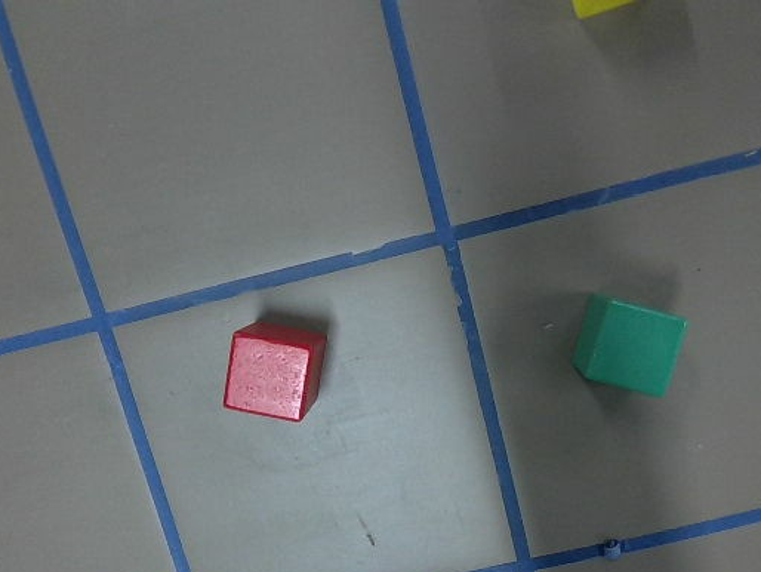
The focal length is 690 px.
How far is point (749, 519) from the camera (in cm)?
47.2
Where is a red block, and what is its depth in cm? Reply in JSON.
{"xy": [276, 362], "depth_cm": 41.1}
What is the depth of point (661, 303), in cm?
44.6
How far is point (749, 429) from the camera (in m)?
0.460
